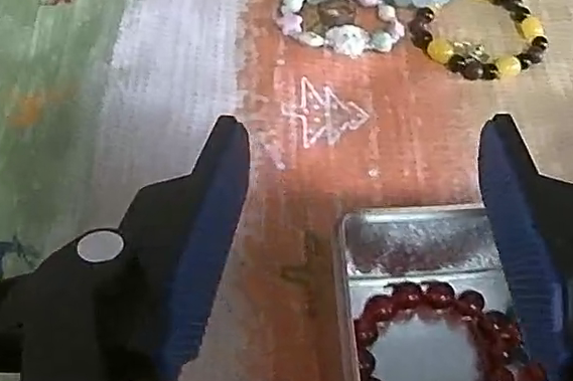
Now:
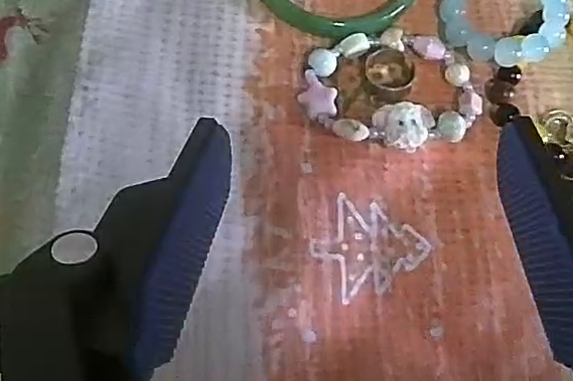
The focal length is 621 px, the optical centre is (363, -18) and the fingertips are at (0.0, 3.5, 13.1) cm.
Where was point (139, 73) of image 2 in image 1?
[168, 7]
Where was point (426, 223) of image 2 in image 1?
[365, 101]
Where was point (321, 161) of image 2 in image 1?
[291, 58]
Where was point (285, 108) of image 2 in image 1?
[267, 29]
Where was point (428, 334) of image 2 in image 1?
[367, 173]
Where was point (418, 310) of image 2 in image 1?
[360, 156]
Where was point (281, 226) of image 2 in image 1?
[261, 94]
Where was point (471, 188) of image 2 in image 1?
[398, 82]
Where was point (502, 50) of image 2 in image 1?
out of view
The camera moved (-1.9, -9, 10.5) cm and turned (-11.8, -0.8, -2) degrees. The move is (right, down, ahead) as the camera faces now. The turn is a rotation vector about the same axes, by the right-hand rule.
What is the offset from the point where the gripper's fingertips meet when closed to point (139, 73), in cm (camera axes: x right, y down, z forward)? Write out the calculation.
In image 1: (168, 7)
Lens distortion: large, but it has little effect on this depth
Corrected for the turn = (168, 7) rotated by (11.8, 0.8, 2) degrees = (176, -128)
Disparity in y = -128 - 73 = -201 px
Pixels from centre = -128 - (-18) = -110 px
Depth = (focal length × move down - pixels from centre × move ahead) / disparity = (621 × (-9) - (-110) × 10.5) / (-201) = (-5589 - (-1155)) / (-201) = -4434 / (-201) = 22.1 cm
Right of the camera ≈ -8.4 cm
Down from the camera ≈ 3.4 cm
Offset = (right, down, depth) - fingertips = (-8.4, 3.4, 22.1) - (0.0, 3.5, 13.1) = (-8.4, -0.1, 9.0) cm
Is that point where the fingertips would close? no
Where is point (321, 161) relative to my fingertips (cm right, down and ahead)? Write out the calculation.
In image 1: (291, 58)
Lens distortion: small
Corrected for the turn = (291, 58) rotated by (11.8, 0.8, 2) degrees = (300, -73)
Disparity in y = -73 - 161 = -234 px
Pixels from centre = -73 - (-18) = -55 px
Depth = (focal length × move down - pixels from centre × move ahead) / disparity = (621 × (-9) - (-55) × 10.5) / (-234) = (-5589 - (-577.5)) / (-234) = -5011.5 / (-234) = 21.4 cm
Right of the camera ≈ -1.5 cm
Down from the camera ≈ 6.4 cm
Offset = (right, down, depth) - fingertips = (-1.5, 6.4, 21.4) - (0.0, 3.5, 13.1) = (-1.5, 2.9, 8.3) cm
Is that point where the fingertips would close? no
